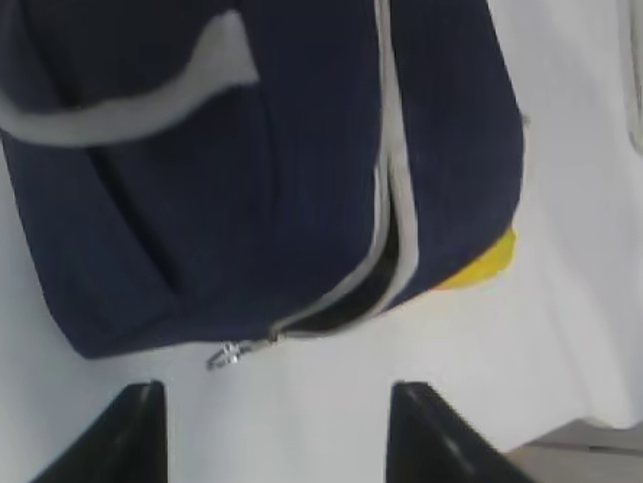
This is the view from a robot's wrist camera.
more remote of point (590, 140) and point (421, 301): point (590, 140)
sensor-to-point (616, 7) distance: 57 centimetres
point (598, 333) camera distance: 52 centimetres
depth of point (593, 324): 52 centimetres
more distant: point (636, 342) or point (25, 428): point (636, 342)
